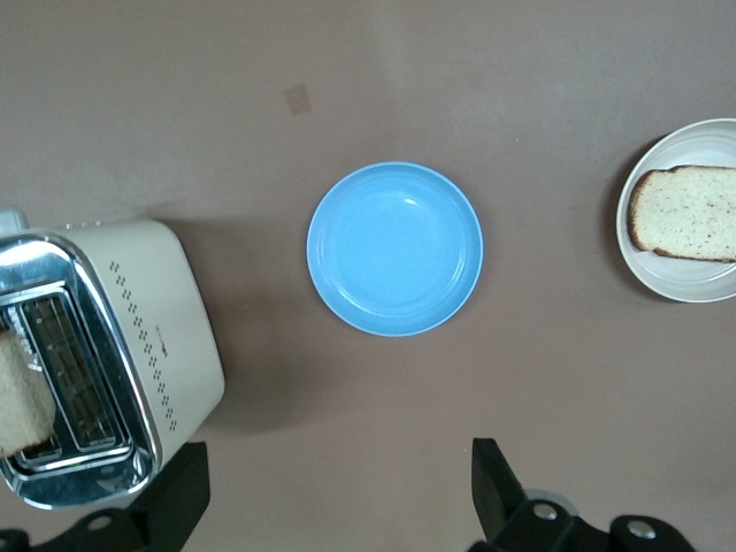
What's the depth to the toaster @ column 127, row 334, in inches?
15.2 inches
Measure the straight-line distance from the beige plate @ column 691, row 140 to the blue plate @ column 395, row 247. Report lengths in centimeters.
34.3 centimeters
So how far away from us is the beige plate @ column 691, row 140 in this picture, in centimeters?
48.0 centimeters
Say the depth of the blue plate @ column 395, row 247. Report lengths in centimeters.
51.9 centimeters
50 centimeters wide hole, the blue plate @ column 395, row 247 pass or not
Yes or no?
Yes
